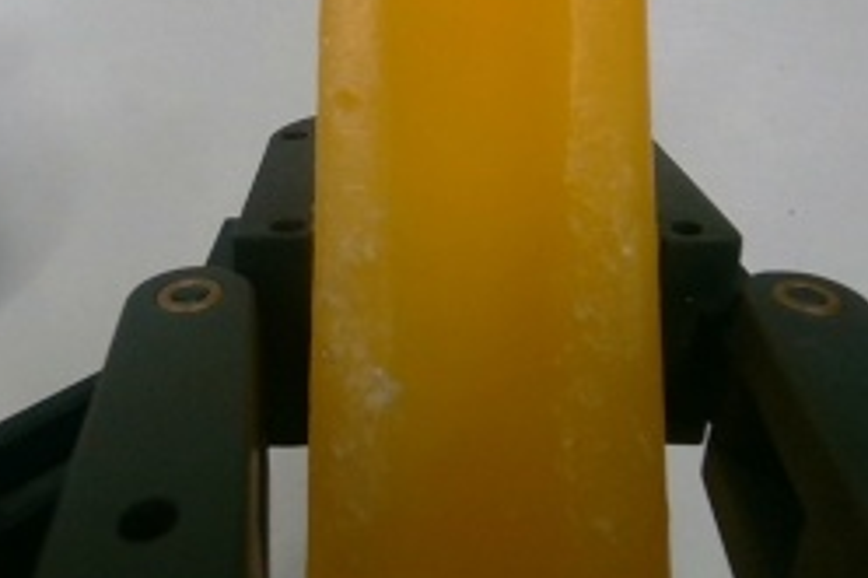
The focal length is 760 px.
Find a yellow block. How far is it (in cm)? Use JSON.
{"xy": [484, 460], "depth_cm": 6.9}
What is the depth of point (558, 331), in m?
0.07
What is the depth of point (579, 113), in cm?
7.4
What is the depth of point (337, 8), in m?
0.08
